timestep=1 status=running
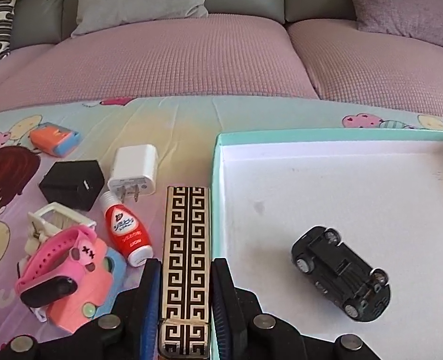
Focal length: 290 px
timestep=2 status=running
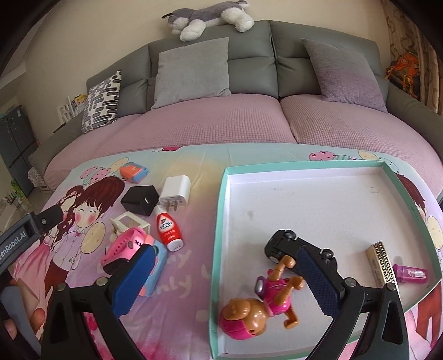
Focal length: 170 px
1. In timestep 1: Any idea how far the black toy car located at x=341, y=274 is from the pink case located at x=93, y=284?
158mm or so.
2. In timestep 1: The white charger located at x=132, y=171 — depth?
It's roughly 245mm from the lens.
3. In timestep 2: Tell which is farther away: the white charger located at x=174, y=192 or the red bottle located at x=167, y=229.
My answer is the white charger.
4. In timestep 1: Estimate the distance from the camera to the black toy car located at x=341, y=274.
Close to 162mm.
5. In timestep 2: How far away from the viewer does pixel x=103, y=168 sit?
The camera is 377mm from pixel x=103, y=168.
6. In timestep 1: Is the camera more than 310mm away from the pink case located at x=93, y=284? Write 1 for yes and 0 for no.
0
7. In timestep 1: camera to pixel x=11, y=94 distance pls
That's 481mm.
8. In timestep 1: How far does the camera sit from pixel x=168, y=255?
Depth: 112mm.
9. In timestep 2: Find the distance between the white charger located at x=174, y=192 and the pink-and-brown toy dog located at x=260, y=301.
I get 181mm.
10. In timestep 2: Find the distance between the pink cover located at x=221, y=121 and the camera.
It's 463mm away.
